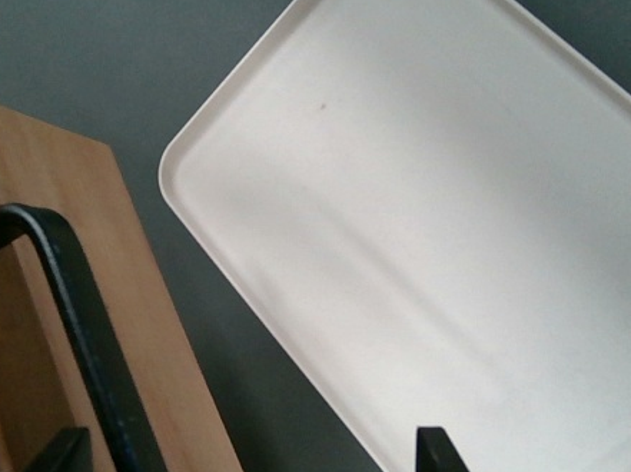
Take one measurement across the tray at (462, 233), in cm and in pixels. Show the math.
True size: about 26.9 cm
Edges: (340, 416), (621, 90)
Size in the image = sqrt((621 - 340)^2 + (416 - 90)^2) = 430 px
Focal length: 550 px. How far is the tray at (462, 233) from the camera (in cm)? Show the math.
Distance from the camera = focal length * true size / size in the image = 550 * 26.9 / 430 = 34.4 cm
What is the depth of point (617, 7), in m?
0.325
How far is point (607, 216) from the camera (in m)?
0.325
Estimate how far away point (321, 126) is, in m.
0.393
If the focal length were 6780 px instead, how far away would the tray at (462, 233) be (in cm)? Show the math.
Distance from the camera = focal length * true size / size in the image = 6780 * 26.9 / 430 = 424.1 cm
